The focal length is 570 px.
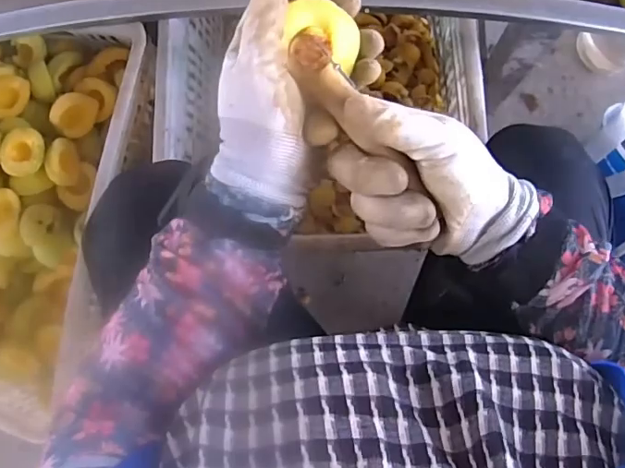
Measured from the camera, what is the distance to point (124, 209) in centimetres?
46.1

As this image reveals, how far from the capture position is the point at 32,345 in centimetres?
68.5

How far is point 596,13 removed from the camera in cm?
37.1

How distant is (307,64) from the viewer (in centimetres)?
33.1

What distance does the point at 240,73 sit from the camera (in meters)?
0.311

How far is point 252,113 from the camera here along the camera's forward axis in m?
0.314

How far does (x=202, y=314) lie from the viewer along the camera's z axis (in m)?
0.332

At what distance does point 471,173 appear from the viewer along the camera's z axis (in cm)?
32.4

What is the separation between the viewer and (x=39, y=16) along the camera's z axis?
417mm
